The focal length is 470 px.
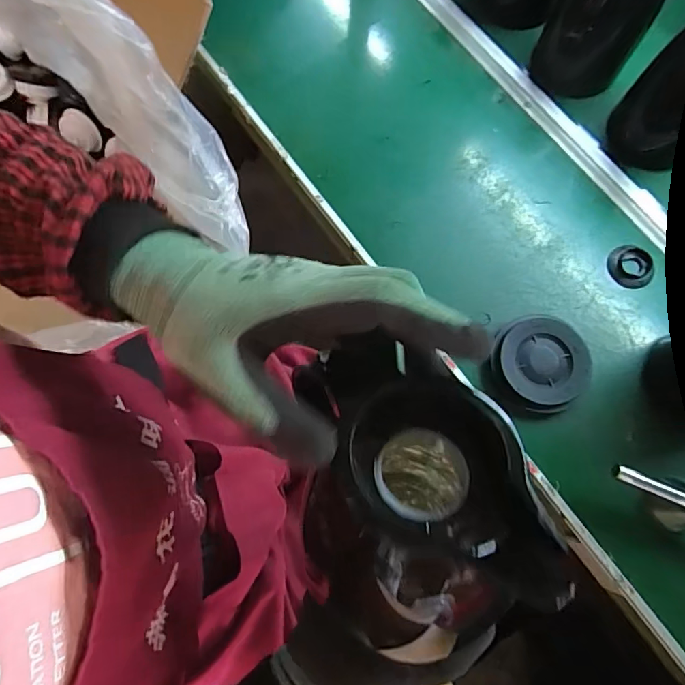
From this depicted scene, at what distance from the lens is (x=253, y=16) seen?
34.71 inches

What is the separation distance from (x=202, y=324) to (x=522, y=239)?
21.51 inches

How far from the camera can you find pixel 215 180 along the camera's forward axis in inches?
23.99

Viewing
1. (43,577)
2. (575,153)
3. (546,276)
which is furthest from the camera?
(575,153)

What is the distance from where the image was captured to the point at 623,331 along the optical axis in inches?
24.04

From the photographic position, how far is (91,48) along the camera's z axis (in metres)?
0.562

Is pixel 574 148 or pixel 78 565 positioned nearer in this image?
pixel 78 565

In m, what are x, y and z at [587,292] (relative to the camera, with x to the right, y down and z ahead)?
(0.327, -0.066, 0.624)

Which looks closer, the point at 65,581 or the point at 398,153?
the point at 65,581

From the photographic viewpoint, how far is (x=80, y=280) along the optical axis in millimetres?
246

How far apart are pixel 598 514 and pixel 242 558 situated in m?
0.414

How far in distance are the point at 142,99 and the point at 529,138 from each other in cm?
54.6

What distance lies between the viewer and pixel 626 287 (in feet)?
2.056

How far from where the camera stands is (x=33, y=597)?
187 mm

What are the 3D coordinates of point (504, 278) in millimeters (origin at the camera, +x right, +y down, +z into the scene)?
(220, -87, 636)

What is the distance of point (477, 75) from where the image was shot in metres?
0.750

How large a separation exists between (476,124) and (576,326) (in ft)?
1.108

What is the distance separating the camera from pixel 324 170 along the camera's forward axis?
2.257ft

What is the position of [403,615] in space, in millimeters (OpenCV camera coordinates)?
(34, 151, 260)

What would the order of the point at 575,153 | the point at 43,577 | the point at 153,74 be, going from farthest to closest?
the point at 575,153 → the point at 153,74 → the point at 43,577

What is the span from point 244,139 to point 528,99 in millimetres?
568

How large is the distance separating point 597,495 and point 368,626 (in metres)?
0.406

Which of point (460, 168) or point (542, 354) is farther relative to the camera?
point (460, 168)
